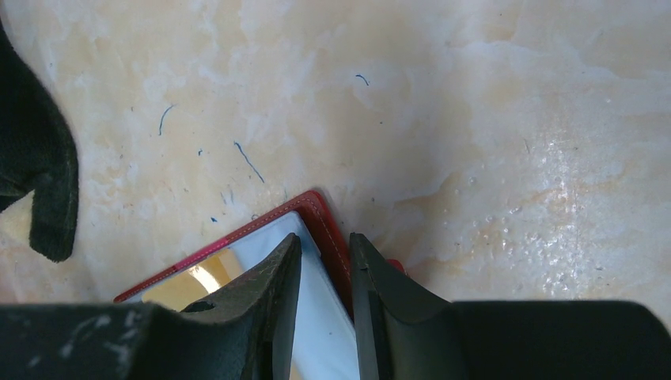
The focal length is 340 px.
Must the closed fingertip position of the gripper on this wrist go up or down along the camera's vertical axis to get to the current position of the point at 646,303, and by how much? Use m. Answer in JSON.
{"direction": "down", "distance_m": 0.019}

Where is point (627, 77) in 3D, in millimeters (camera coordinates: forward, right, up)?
(110, 95, 37)

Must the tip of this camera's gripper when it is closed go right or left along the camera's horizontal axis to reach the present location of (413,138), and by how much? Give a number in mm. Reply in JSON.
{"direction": "right", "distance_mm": 35}

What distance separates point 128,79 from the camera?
0.182 m

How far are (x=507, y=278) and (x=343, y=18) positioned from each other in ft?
0.401

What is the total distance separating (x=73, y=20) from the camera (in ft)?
0.619

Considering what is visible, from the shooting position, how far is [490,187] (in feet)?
0.426

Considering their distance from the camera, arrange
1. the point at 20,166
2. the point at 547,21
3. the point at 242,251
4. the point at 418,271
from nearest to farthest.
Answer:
1. the point at 547,21
2. the point at 418,271
3. the point at 242,251
4. the point at 20,166

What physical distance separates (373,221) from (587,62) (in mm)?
95

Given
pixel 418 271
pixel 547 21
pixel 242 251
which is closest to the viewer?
pixel 547 21

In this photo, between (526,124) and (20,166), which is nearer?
(526,124)

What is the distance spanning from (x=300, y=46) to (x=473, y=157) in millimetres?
85

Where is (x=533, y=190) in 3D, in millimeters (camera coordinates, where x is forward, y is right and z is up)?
(125, 73, 1)

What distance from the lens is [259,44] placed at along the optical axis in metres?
0.152

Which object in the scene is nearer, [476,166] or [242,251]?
[476,166]

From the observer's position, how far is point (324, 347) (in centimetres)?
16.3

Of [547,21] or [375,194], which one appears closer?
[547,21]

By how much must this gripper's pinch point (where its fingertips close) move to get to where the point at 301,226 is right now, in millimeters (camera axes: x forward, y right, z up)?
(9, -12, 5)

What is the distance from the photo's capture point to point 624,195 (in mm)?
116

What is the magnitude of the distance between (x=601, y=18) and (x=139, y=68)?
201 millimetres

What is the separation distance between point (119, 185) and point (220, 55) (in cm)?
10.2

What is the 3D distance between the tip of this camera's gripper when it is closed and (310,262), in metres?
0.018

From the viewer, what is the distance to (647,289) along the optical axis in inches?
4.65

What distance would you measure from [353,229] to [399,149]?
41 millimetres

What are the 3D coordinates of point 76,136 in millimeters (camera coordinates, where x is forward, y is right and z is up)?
(204, -157, 34)

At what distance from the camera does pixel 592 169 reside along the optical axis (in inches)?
4.63

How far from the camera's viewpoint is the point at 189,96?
17.1 centimetres
